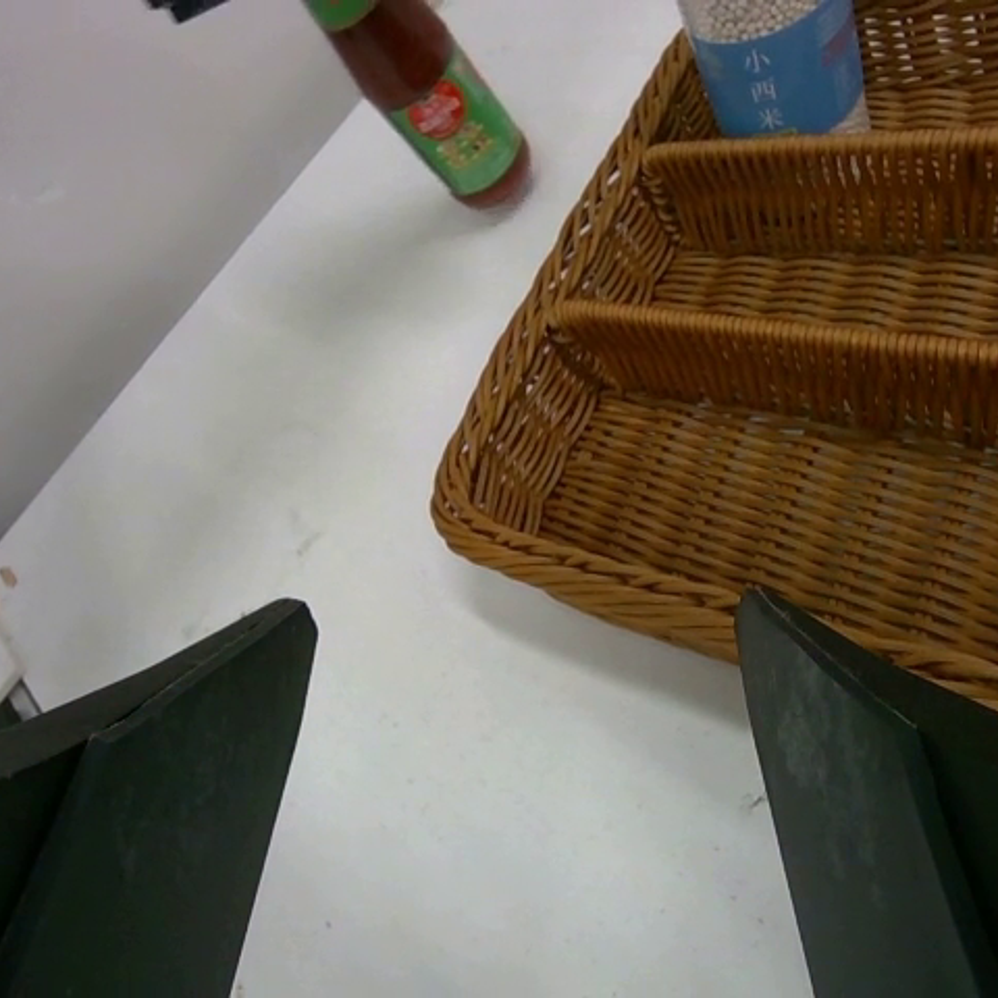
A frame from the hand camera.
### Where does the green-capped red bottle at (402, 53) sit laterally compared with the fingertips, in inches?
left by 2.5 in

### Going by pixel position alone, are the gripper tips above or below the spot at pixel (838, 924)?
above

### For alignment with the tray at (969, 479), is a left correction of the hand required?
no

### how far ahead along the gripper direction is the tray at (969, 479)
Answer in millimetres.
97 mm

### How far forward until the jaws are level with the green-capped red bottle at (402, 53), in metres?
0.333 m

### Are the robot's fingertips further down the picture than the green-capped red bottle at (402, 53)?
yes

